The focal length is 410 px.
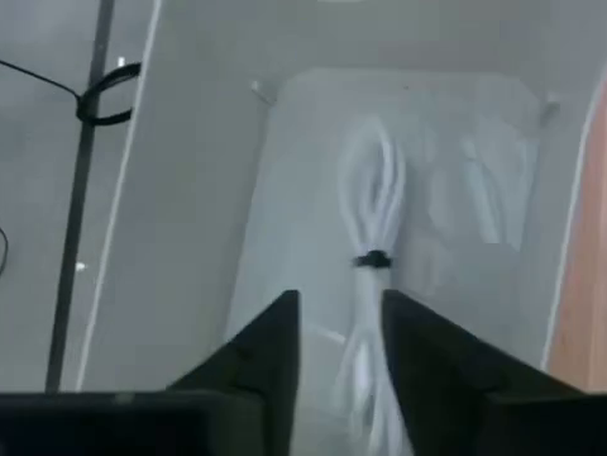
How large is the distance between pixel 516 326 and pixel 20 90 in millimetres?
1950

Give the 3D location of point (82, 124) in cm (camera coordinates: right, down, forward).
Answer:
(-78.8, -36.8, 145.1)

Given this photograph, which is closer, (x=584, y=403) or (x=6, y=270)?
(x=584, y=403)

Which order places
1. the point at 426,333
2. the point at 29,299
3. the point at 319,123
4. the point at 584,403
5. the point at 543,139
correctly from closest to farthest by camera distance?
1. the point at 584,403
2. the point at 426,333
3. the point at 543,139
4. the point at 319,123
5. the point at 29,299

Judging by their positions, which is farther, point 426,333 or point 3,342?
point 3,342

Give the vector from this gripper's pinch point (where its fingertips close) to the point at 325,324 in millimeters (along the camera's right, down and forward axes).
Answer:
(0, 21, 66)

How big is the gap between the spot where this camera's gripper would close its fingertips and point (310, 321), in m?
0.073

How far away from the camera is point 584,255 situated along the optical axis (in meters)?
0.153

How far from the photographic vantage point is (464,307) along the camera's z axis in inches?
6.33

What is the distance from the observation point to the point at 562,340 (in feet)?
0.501

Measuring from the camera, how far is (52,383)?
1.393 metres

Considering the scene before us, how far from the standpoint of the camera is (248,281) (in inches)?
7.58

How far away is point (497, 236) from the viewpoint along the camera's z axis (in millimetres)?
161

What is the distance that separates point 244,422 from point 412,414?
0.049m

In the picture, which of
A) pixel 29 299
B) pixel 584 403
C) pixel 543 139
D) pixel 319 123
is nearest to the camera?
pixel 584 403

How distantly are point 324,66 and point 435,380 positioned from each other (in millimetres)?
153

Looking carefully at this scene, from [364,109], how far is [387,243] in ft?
0.193

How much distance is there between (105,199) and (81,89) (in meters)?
0.403

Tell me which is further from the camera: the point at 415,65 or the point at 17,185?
the point at 17,185

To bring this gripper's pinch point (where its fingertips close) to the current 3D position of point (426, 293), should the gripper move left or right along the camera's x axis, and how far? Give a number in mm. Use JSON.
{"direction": "right", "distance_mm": 40}

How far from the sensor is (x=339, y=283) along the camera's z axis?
0.175 meters

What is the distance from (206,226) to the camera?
0.173 m

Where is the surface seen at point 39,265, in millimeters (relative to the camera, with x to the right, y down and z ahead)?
(-958, 135, 1468)

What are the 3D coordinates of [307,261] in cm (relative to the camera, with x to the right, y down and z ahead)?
(0.2, 1.5, 18.3)

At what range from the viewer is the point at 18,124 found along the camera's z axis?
1.576m

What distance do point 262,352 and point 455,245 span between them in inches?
4.61

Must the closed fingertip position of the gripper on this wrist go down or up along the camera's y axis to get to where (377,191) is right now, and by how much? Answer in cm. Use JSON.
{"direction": "up", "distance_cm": 3.5}
